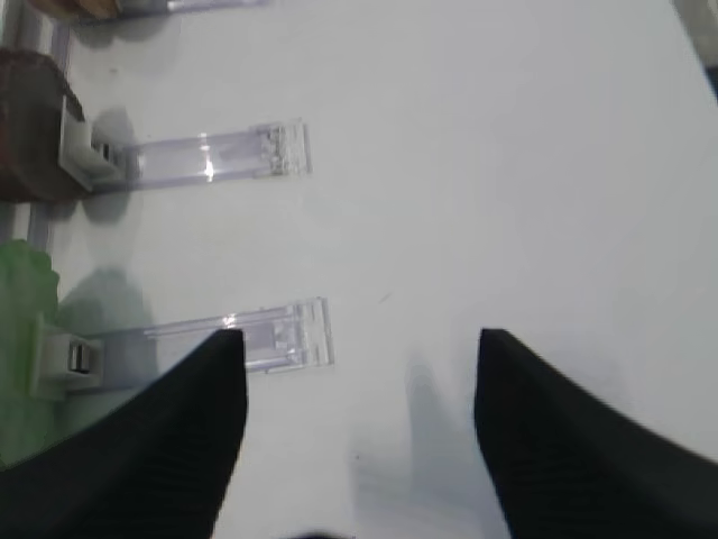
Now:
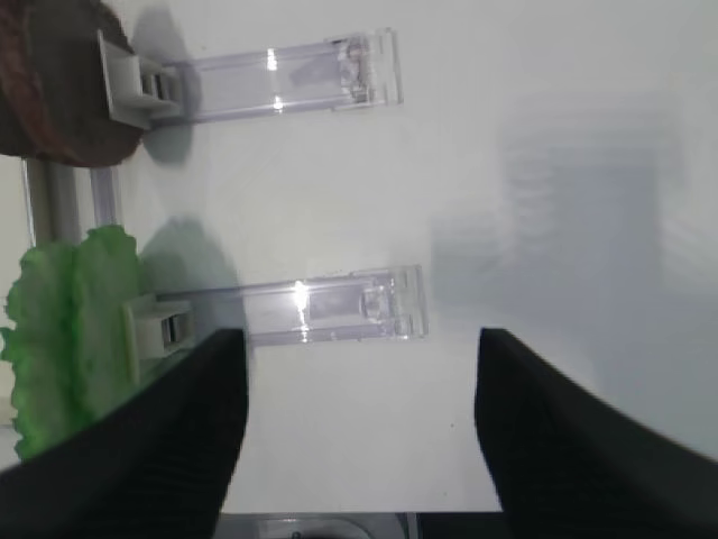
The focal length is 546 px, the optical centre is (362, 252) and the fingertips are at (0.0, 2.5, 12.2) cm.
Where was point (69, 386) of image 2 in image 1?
out of view
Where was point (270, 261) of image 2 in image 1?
[187, 302]
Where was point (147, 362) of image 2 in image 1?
[49, 379]
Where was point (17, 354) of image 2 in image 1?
out of view
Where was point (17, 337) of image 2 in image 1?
out of view
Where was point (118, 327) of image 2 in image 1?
[26, 336]
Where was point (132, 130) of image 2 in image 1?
[75, 184]
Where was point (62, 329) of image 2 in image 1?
out of view
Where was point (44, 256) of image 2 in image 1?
out of view
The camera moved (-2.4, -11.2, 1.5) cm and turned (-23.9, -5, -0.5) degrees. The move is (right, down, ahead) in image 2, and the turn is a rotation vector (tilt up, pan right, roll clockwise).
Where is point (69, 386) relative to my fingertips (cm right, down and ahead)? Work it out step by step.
Match in image 1: out of view, so can't triangulate
Depth ≈ 21.8 cm
Right of the camera ≈ -11.5 cm
Down from the camera ≈ 5.3 cm
From the fingertips = (right, down, depth) − fingertips = (-11.5, 5.3, 21.8) − (0.0, 2.5, 12.2) = (-11.5, 2.8, 9.6) cm
If I closed now, would that point be between the fingertips? no
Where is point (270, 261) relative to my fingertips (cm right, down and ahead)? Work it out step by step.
Match in image 1: (187, 302)
Lens distortion: small
Without the rotation = (187, 302) rotated by (23.9, 5, 0.5) degrees = (232, 68)
Shift in y = 68 − 261 = -193 px
Pixels from centre = 68 − 252 = -184 px
Depth = (focal length × move down − pixels from centre × move ahead) / shift = (546 × (-11.2) − (-184) × 1.5) / (-193) = (-6115.2 − (-276)) / (-193) = -5839.2 / (-193) = 30.3 cm
Right of the camera = (x − centre x) × depth / focal length = (270 − 362) × 30.3 / 546 = -5.1 cm
Down from the camera = (y − centre y) × depth / focal length = (261 − 252) × 30.3 / 546 = 0.5 cm
From the fingertips = (right, down, depth) − fingertips = (-5.1, 0.5, 30.3) − (0.0, 2.5, 12.2) = (-5.1, -2.0, 18.1) cm
If I closed now, would that point be between the fingertips? no
